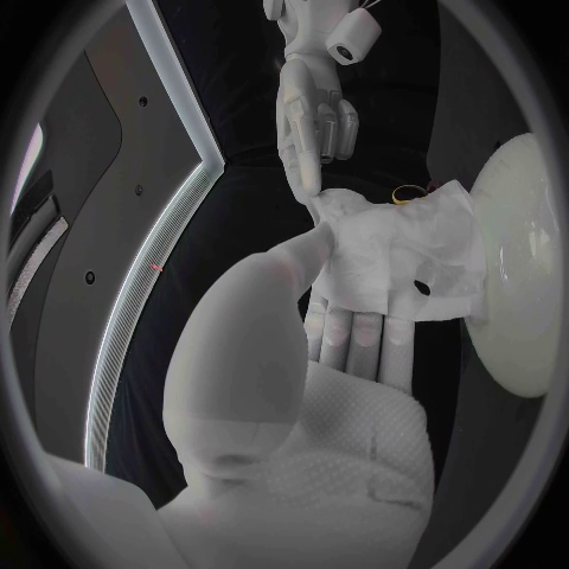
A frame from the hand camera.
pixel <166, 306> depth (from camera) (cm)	85.9
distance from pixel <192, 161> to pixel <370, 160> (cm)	132.7
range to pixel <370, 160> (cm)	81.3
